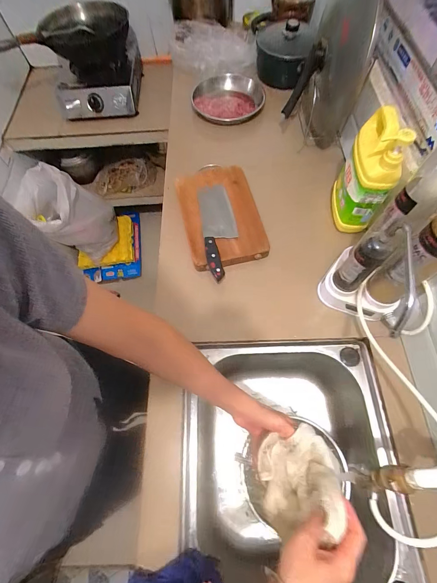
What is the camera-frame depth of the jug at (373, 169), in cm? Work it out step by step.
Edges: (395, 108), (339, 231)
Actual size across the view ~ 27.5 cm
Size in the image = sqrt((395 - 339)**2 + (231 - 108)**2) = 135 px
Focal length ~ 270 px
Distance from the camera = focal length * actual size / size in the image = 270 * 27.5 / 135 = 55.0 cm
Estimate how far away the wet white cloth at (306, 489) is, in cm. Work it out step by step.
Edges: (306, 423), (323, 546)
Actual size across the view ~ 18.5 cm
Size in the image = sqrt((323 - 306)**2 + (546 - 423)**2) = 124 px
Distance from the camera = focal length * actual size / size in the image = 270 * 18.5 / 124 = 40.3 cm
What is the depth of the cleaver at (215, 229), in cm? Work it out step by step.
Edges: (207, 186), (220, 282)
Actual size across the view ~ 22.1 cm
Size in the image = sqrt((220 - 207)**2 + (282 - 186)**2) = 97 px
Distance from the camera = focal length * actual size / size in the image = 270 * 22.1 / 97 = 61.5 cm
